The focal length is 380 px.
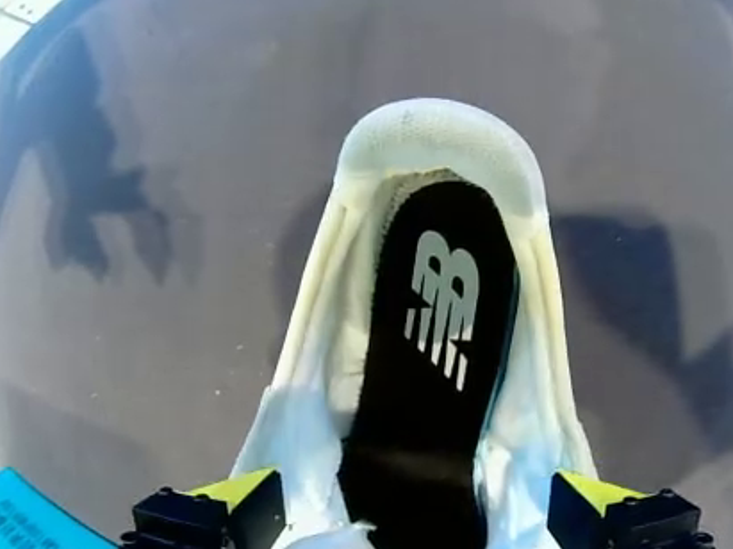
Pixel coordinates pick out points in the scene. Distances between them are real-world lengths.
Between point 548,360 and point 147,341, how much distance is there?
235mm

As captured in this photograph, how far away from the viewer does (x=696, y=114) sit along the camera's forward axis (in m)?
0.153

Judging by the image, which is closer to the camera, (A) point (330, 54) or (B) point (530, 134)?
(B) point (530, 134)

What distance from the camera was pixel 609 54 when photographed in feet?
0.538

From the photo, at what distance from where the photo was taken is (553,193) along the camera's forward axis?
0.173 meters

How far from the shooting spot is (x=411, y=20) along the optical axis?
7.33 inches

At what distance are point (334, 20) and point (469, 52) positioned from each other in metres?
0.084

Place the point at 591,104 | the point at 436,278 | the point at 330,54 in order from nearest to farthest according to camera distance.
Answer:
the point at 436,278 < the point at 591,104 < the point at 330,54

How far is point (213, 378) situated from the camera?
20.9cm

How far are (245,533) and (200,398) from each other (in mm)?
161

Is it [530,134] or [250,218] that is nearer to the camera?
[530,134]

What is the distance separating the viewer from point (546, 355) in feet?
0.311

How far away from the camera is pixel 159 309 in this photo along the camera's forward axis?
21.6 cm

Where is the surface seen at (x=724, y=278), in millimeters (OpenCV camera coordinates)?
(211, -8, 150)

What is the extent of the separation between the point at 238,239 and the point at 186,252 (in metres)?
0.038

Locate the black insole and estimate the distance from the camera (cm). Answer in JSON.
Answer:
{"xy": [430, 378], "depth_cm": 14.6}

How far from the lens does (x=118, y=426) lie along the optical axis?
0.228 m

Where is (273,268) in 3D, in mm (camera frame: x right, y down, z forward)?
(-50, -4, 200)
